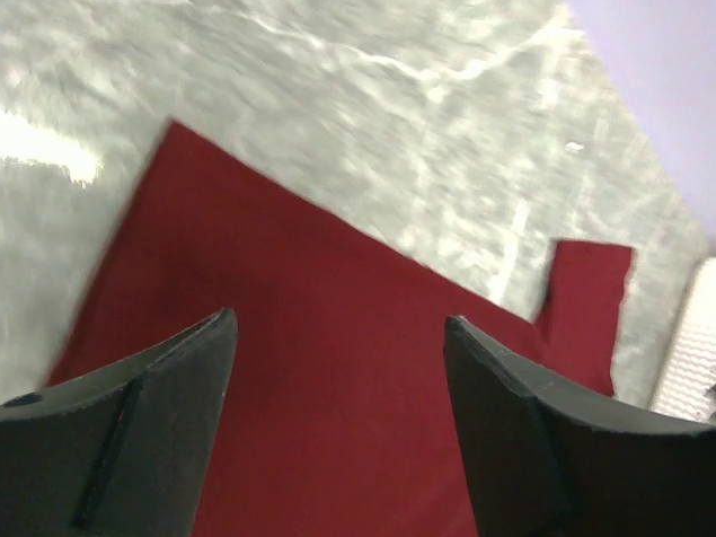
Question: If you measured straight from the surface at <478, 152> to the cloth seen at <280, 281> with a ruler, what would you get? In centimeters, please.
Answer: Estimated: 19.5 cm.

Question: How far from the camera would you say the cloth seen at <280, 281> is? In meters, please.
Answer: The depth is 0.262 m.

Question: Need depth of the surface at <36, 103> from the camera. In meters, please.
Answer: It's about 0.184 m away.

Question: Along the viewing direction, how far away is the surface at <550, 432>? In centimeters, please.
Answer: 6.7 cm.

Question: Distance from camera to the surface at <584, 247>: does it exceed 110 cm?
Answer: No.

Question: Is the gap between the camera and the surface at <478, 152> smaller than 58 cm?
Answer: Yes.

